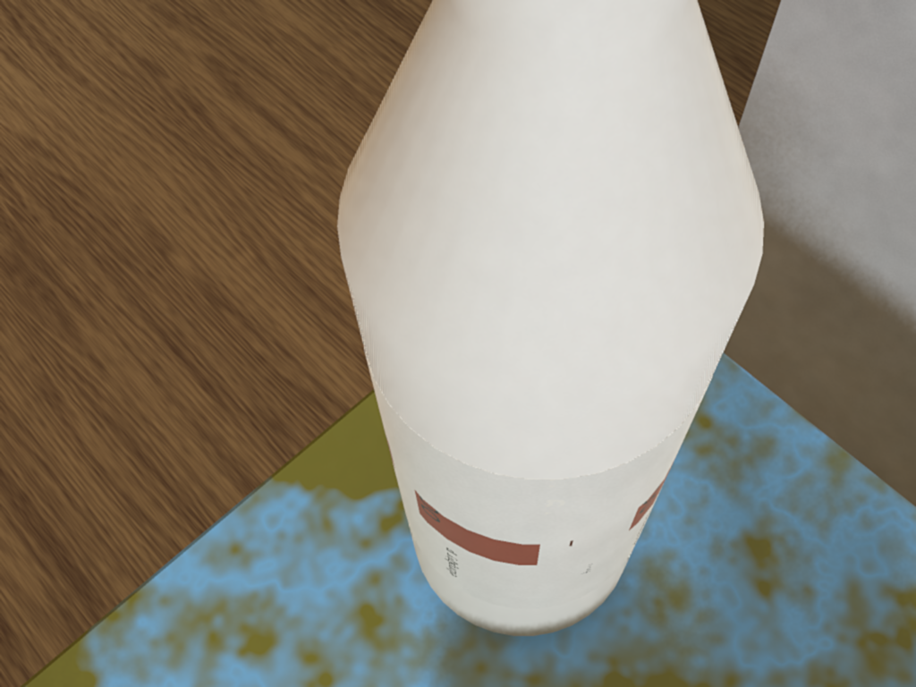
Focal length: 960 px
(1) what is distance of the surface at (87, 14) to the camera
I need it in cm. Number only.
Solution: 159.6
(2) The surface at (451, 70): less than 6.1 centimeters from camera? (yes/no)
Solution: no
(3) Could you figure out which of the surface at (198, 624) and the surface at (901, 13) is farther away?
Solution: surface at (901, 13)
(4) Which one's nearer, the surface at (891, 678) or the surface at (571, 207)?
Solution: surface at (571, 207)
(5) What's the camera depth reading for the surface at (544, 307) (cm)? Number only.
Solution: 14.3
(6) What is the direct line distance between the surface at (571, 207) and the surface at (544, 307) (cm)? Number only.
Solution: 1.7
